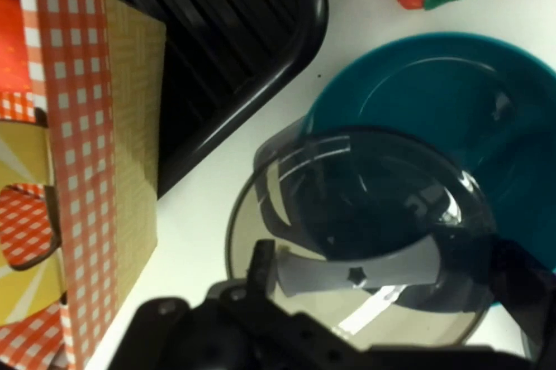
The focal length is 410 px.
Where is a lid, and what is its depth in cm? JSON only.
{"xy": [371, 211], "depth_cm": 16.4}
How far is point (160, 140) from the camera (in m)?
0.285
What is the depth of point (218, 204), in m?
0.285
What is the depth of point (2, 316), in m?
0.156
